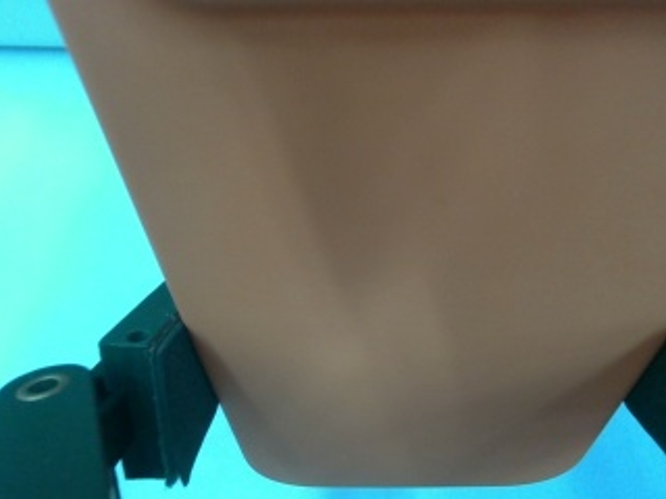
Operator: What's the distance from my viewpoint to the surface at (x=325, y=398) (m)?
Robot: The surface at (x=325, y=398) is at a depth of 0.08 m.
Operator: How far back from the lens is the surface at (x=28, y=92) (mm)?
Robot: The surface at (x=28, y=92) has a depth from the camera of 263 mm.
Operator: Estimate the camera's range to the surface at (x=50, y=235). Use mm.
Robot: The range from the camera to the surface at (x=50, y=235) is 215 mm.
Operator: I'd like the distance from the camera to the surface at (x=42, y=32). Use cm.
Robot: In this image, the depth of the surface at (x=42, y=32) is roughly 26 cm.
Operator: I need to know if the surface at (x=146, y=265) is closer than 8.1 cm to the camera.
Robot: No.
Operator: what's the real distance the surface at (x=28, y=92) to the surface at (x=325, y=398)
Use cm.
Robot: Taking depth into account, the surface at (x=28, y=92) and the surface at (x=325, y=398) are 28 cm apart.
